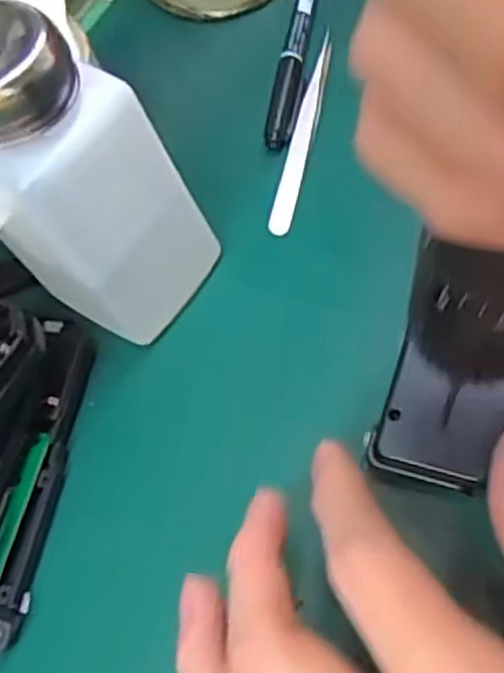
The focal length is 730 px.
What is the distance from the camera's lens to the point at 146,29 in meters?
0.382

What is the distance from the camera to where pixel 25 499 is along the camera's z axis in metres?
0.281

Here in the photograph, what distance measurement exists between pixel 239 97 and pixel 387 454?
0.193m

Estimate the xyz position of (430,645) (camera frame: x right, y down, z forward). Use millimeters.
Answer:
(39, 66, 156)

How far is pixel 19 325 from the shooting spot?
0.861 ft

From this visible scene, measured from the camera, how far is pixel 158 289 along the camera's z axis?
28.8 centimetres

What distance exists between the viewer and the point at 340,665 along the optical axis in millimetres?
177

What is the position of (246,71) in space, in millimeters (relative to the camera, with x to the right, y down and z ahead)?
(1, -127, 353)

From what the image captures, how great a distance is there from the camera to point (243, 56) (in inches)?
14.01

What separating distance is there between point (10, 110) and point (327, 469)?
13.1 cm

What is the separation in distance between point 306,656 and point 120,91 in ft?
0.547

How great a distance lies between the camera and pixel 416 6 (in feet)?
0.341

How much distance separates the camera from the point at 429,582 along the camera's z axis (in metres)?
0.170

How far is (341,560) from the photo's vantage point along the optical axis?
0.589 ft

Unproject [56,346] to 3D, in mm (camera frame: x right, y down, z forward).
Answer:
(-71, 3, 303)
